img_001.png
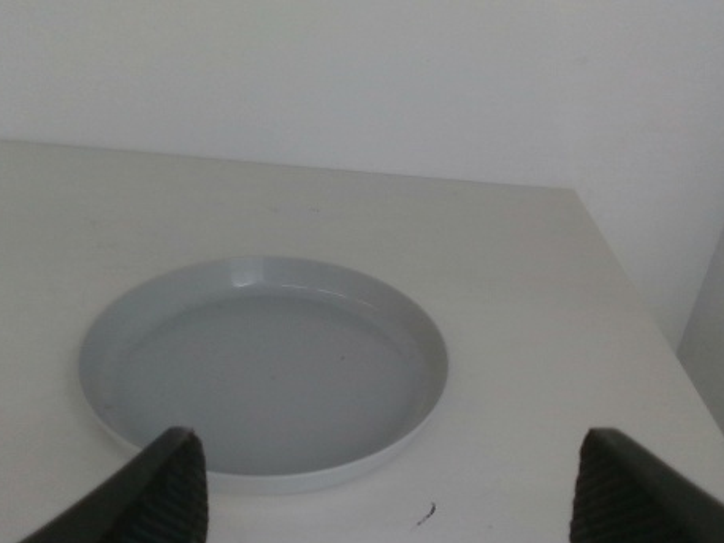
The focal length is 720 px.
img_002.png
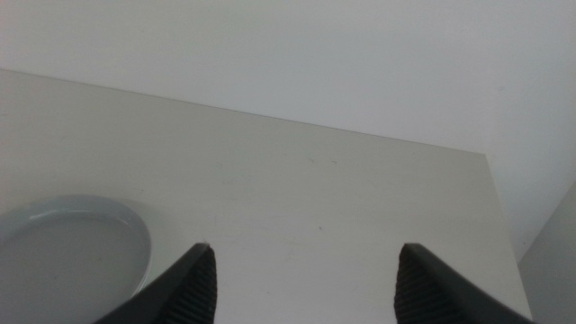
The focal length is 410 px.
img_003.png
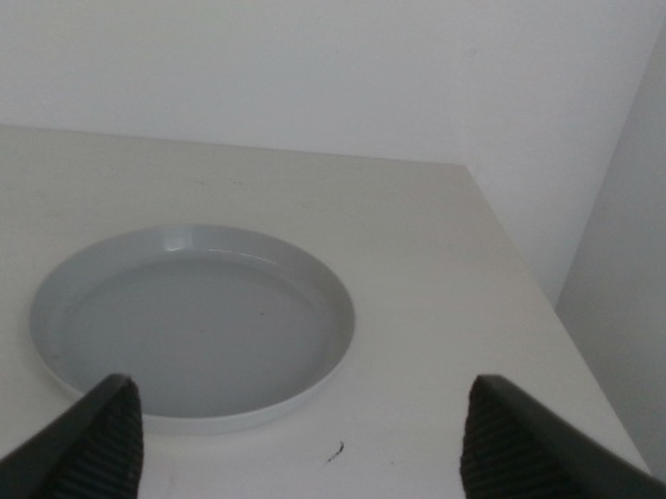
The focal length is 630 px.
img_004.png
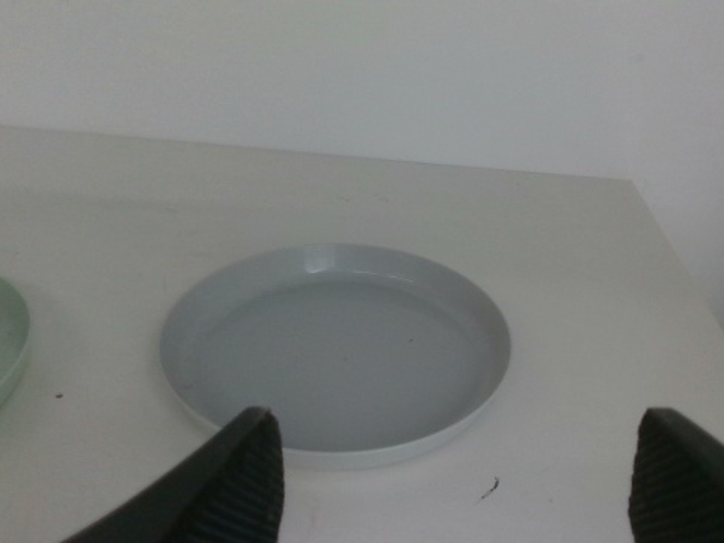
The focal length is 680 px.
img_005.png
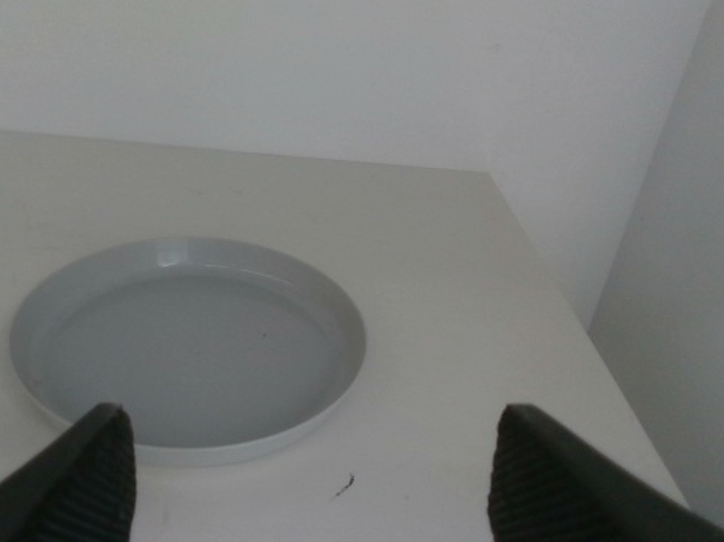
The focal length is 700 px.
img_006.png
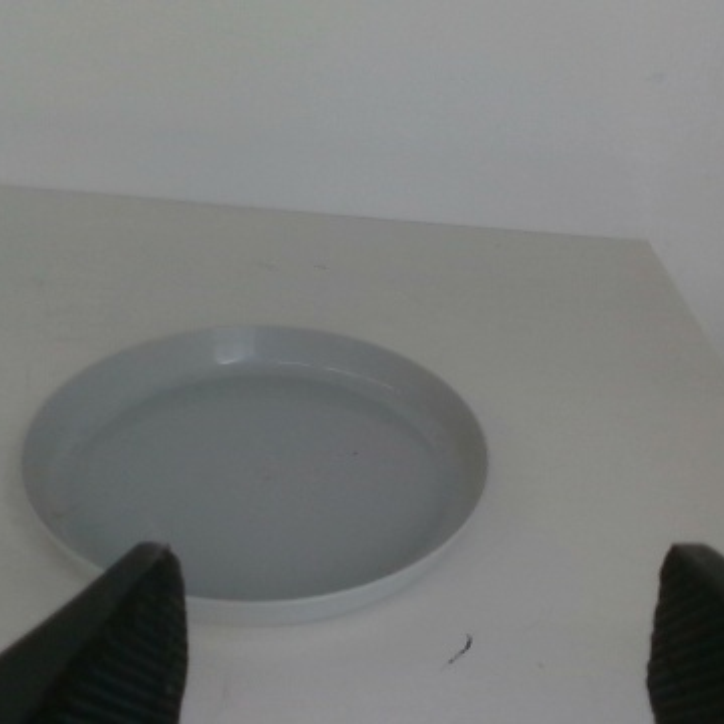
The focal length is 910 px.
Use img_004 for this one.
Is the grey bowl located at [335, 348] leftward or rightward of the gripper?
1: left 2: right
1

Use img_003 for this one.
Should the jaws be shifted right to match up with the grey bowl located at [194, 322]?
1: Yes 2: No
2

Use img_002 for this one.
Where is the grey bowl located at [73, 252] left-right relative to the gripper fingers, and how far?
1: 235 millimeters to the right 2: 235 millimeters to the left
2

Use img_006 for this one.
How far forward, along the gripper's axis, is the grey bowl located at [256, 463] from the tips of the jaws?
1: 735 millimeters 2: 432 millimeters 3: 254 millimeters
3

